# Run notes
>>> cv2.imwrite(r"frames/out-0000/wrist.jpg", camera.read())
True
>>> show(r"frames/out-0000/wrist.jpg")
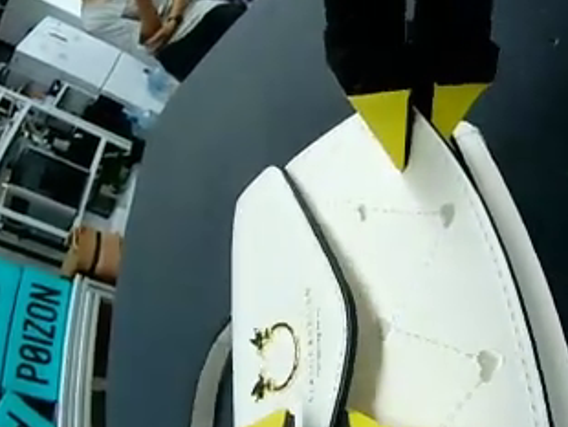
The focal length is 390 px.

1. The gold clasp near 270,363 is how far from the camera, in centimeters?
14.3 cm.
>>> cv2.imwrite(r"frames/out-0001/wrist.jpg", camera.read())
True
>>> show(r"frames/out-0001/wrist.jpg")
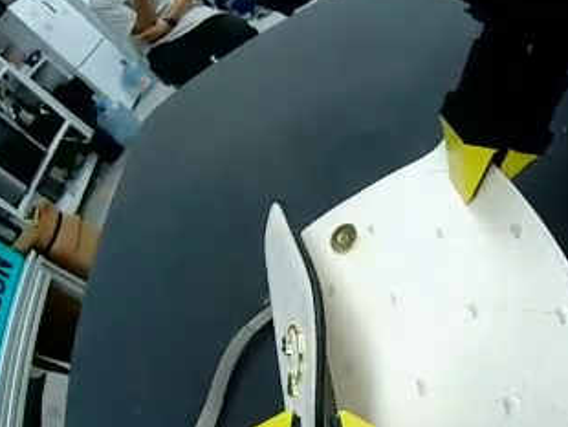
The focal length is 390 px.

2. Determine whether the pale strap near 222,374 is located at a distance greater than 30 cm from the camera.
No.
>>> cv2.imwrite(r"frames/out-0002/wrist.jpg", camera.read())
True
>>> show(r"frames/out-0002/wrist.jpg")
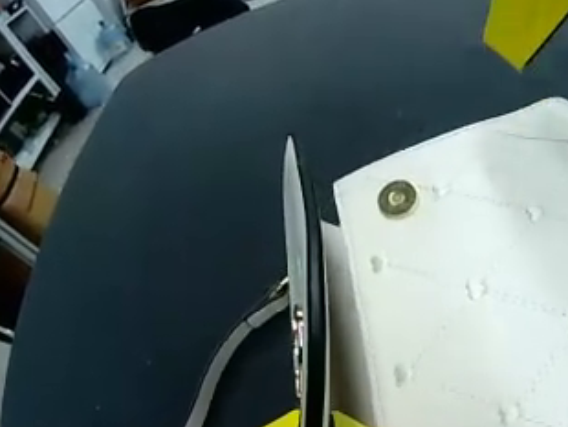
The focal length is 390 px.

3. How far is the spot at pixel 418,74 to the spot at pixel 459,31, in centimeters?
9.1 cm.
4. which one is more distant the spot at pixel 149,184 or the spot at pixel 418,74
The spot at pixel 149,184.
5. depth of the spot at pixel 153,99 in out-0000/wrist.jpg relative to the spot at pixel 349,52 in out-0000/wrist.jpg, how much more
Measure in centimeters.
404.0 cm.
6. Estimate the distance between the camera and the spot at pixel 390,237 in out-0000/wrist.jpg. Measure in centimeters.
13.2 cm.
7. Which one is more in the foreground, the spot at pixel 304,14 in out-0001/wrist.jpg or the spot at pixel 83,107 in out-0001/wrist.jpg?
The spot at pixel 304,14 in out-0001/wrist.jpg.
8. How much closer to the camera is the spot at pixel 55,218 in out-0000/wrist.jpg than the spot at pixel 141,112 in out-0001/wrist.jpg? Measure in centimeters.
112.1 cm.
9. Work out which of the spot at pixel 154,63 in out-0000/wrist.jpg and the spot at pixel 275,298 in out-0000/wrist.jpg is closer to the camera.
The spot at pixel 275,298 in out-0000/wrist.jpg.
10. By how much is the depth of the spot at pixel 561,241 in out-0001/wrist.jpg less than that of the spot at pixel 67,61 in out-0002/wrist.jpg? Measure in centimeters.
290.5 cm.
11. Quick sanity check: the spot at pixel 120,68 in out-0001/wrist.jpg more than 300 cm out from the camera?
Yes.
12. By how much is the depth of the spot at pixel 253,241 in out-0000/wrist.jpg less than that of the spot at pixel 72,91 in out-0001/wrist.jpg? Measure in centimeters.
325.7 cm.
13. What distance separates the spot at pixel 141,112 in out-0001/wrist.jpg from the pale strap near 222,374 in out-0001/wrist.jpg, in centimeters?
400.9 cm.
